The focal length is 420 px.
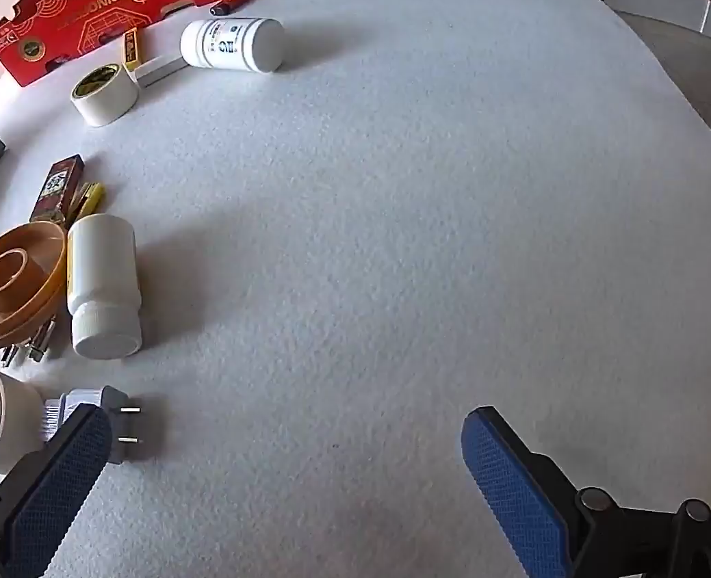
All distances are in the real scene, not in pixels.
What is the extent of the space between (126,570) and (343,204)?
0.204m

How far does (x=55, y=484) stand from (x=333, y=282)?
0.148 metres

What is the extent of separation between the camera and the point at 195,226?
0.729 ft

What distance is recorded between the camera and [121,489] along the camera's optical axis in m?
0.142

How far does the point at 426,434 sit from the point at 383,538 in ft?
0.140

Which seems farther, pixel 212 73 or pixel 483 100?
pixel 212 73

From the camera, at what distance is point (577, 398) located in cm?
15.5

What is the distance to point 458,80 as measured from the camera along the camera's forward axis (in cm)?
25.8

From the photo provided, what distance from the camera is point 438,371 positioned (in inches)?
6.62

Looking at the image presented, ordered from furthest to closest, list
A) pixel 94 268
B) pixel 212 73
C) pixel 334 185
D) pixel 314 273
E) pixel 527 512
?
pixel 212 73 → pixel 334 185 → pixel 314 273 → pixel 94 268 → pixel 527 512

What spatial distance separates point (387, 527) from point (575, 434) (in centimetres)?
8.2

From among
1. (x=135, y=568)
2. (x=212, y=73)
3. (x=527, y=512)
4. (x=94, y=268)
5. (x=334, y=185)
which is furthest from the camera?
(x=212, y=73)

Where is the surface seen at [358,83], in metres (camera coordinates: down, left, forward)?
(-0.140, -0.006, 0.265)

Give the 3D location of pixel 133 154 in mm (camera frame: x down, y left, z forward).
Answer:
(-97, 155, 260)

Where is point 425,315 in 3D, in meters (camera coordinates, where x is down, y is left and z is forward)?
(0.012, -0.031, 0.183)

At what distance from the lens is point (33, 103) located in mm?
340

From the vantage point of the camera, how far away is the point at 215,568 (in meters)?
0.125

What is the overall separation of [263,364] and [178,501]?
6.9 centimetres

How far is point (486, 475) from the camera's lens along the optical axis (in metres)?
0.099

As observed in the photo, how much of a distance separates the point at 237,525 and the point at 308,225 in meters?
0.148

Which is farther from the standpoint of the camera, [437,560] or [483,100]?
[483,100]

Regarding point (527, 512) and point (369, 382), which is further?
point (369, 382)

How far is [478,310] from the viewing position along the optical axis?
7.19 inches
